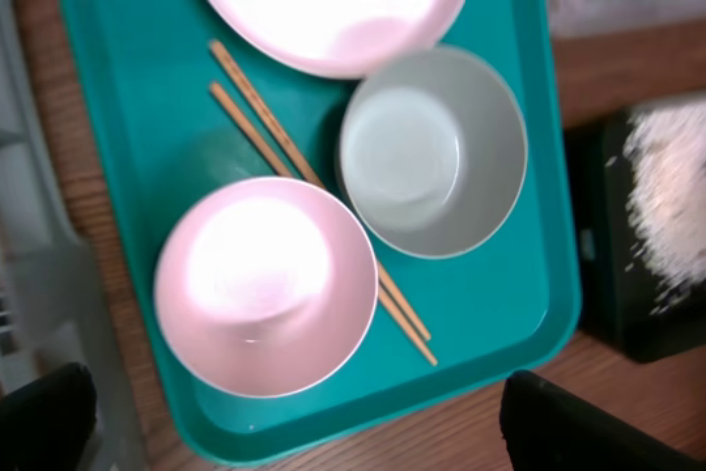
> Does the direction the gripper faces take it within 1.3 inches of the pale pink bowl seen at 266,288?
A. Yes
B. No
B
> What's the distance from the claw tips to the chopsticks seen at 283,136?
A. 4.9 inches
B. 7.6 inches
B
> If the gripper moves 5.2 inches in the direction it points, is it still short of the grey-green bowl seen at 436,149, or not?
A. No
B. Yes
B
> Sighting down the gripper, is the grey-green bowl seen at 436,149 within 2 inches of that line?
A. Yes
B. No
B
